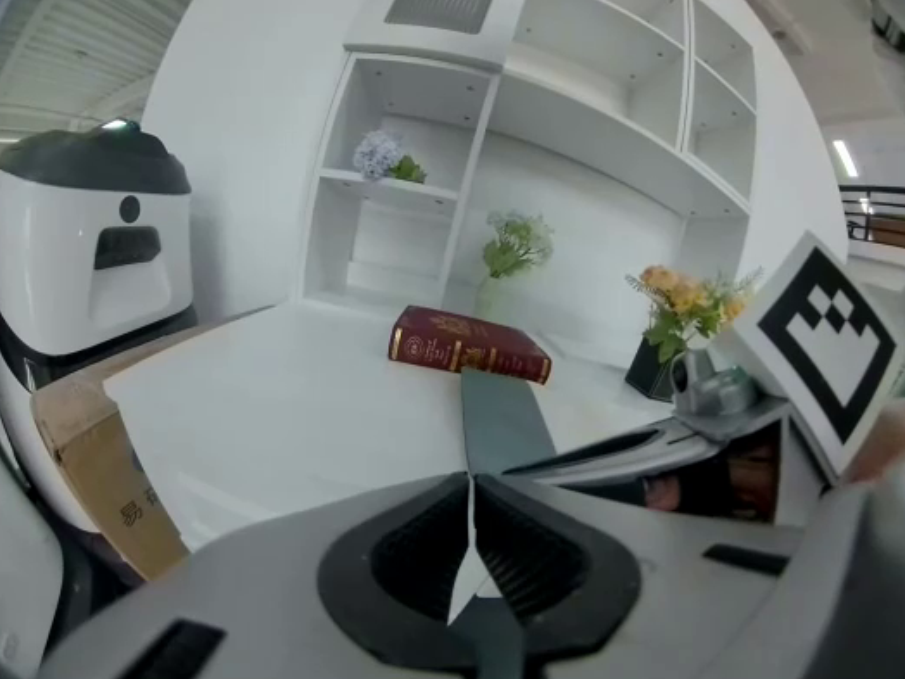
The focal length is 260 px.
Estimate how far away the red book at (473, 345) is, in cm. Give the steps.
Actual size: about 21.6 cm
Endpoints: (393, 331), (549, 360)
Size in pixels = sqrt((549 - 393)^2 + (360 - 331)^2) = 159 px
Depth = focal length * actual size / size in pixels = 260 * 21.6 / 159 = 35.3 cm
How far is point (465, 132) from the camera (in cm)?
57.3
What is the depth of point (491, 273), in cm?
57.8
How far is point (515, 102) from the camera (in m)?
0.427
